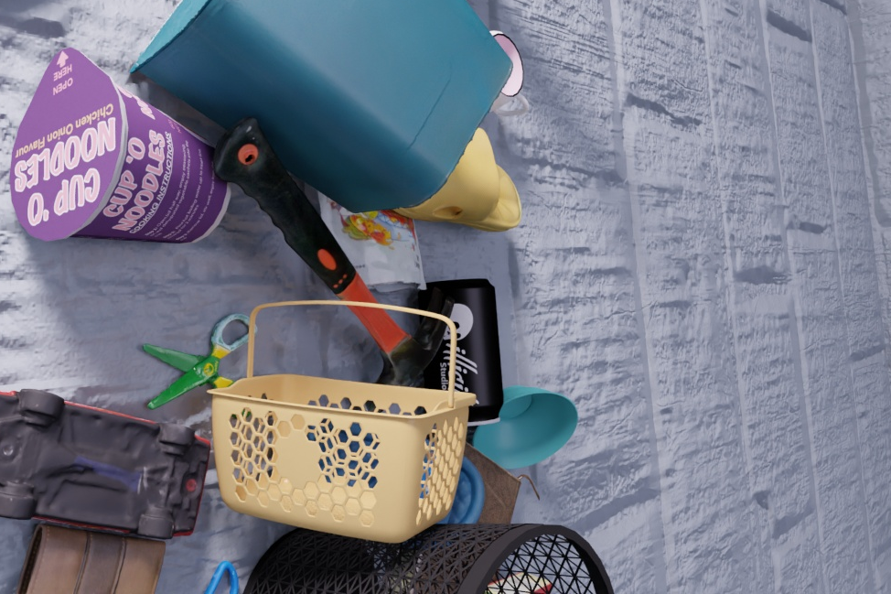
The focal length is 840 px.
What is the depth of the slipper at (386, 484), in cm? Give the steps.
Edges: (287, 428), (467, 428)
Physical span across the line of sight ~ 16.7 cm
Span in pixels = 467 - 287 = 180 px
Depth = focal length * physical span / span in pixels = 840 * 16.7 / 180 = 77.9 cm
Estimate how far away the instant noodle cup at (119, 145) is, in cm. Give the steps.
Edges: (10, 190), (229, 190)
Physical span across the line of sight ~ 16.0 cm
Span in pixels = 229 - 10 = 219 px
Depth = focal length * physical span / span in pixels = 840 * 16.0 / 219 = 61.4 cm
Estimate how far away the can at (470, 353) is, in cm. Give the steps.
Edges: (459, 279), (470, 426)
Physical span across the line of sight ~ 15.2 cm
Span in pixels = sqrt((470 - 459)**2 + (426 - 279)**2) = 147 px
Depth = focal length * physical span / span in pixels = 840 * 15.2 / 147 = 86.9 cm
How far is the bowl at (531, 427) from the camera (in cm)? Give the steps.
Edges: (553, 392), (500, 466)
Physical span across the line of sight ~ 10.2 cm
Span in pixels = sqrt((553 - 500)**2 + (466 - 392)**2) = 91 px
Depth = focal length * physical span / span in pixels = 840 * 10.2 / 91 = 94.2 cm
